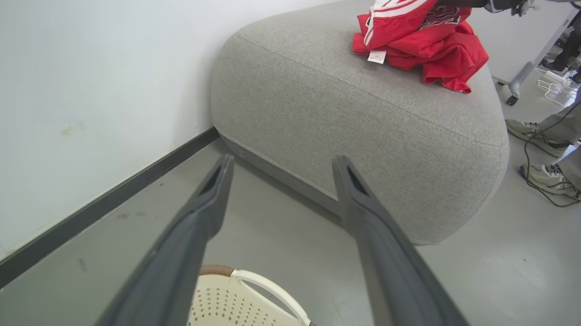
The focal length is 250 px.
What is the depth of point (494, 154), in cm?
36.3
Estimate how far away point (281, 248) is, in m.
0.522
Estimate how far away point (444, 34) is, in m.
0.358
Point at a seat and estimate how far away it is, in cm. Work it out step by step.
Pixel: (364, 112)
Opposite edges: (233, 35), (496, 190)
Size in pixels = sqrt((496 - 233)**2 + (190 - 35)**2) = 305 px
Actual size ~ 52.4 cm
Depth = focal length * actual size / size in pixels = 250 * 52.4 / 305 = 43.0 cm
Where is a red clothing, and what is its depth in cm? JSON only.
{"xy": [419, 36], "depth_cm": 36.9}
